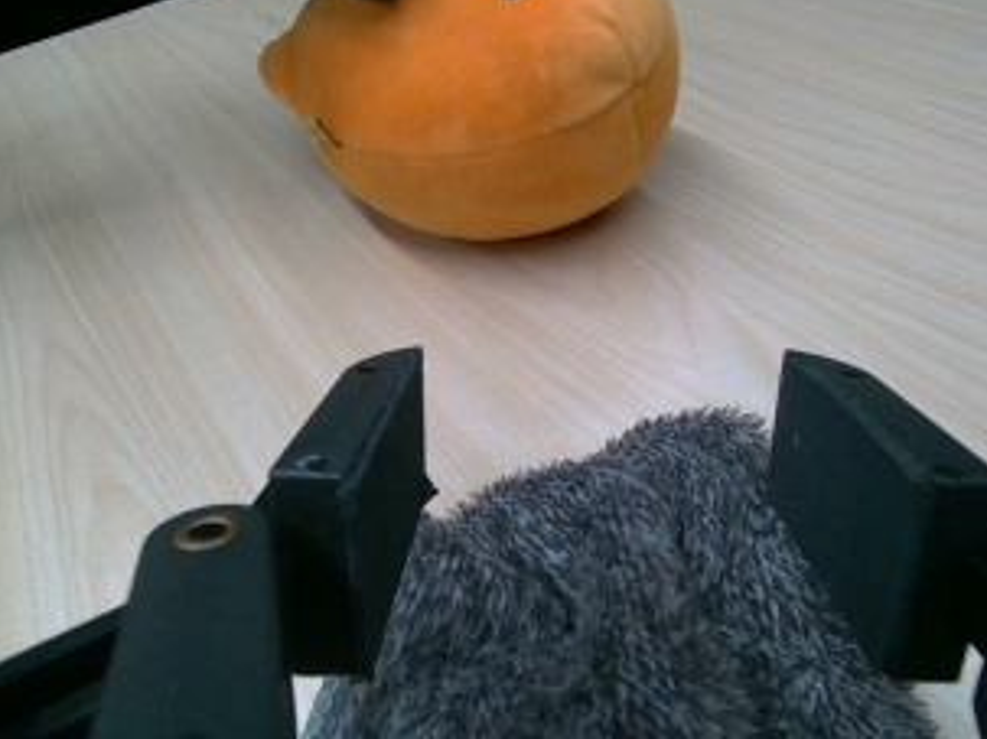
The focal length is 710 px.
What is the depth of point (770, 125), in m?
0.311
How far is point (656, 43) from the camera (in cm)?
22.4
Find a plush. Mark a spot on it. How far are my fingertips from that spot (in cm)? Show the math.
Where the fingertips would meet: pixel (585, 402), depth ~ 11.2 cm
Plush: pixel (493, 105), depth ~ 21.6 cm
Forward = object depth - fingertip depth = 21.6 - 11.2 = 10.4 cm
Right of the fingertips ~ -2.0 cm
Down from the fingertips ~ -8.3 cm
Total distance = sqrt(forward**2 + right**2 + down**2) = sqrt(10.4**2 + (-2.0)**2 + (-8.3)**2) = 13.5 cm
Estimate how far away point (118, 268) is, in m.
0.292
